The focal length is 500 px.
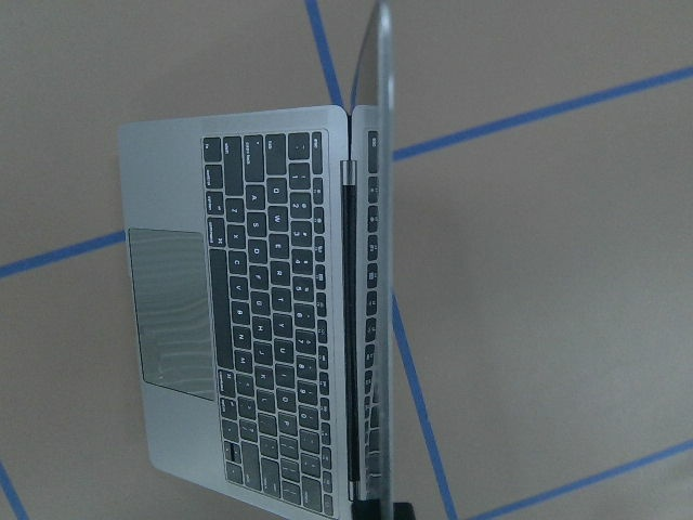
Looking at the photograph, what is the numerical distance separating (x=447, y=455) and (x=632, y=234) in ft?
0.93

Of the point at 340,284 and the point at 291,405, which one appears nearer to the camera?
the point at 340,284

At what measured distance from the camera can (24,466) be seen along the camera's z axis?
471mm

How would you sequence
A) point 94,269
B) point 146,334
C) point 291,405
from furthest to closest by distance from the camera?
point 94,269, point 146,334, point 291,405

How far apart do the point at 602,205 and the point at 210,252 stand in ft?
1.19

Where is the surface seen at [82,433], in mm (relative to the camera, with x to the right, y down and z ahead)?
(-249, 162, 474)

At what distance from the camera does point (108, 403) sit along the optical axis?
47.1 cm

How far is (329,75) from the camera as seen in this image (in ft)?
1.42

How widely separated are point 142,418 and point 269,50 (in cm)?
34.7

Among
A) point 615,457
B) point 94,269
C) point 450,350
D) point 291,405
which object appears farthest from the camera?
point 615,457

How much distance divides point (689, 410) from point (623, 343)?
0.11m

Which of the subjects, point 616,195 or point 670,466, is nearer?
point 616,195

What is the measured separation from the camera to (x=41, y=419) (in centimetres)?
46.7

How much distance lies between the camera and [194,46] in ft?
1.38

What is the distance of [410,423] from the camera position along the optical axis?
499mm

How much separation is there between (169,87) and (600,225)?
41.1 cm

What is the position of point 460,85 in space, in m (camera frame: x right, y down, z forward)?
(0.101, -0.156, 0.443)

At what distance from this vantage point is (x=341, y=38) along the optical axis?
42.7 cm

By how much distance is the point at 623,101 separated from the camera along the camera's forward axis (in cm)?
46.1

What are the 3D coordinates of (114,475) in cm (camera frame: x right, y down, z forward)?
(-22.4, 20.5, 48.4)

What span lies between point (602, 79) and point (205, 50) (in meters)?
0.35

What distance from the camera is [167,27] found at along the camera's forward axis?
1.360ft

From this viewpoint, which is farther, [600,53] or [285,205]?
[600,53]
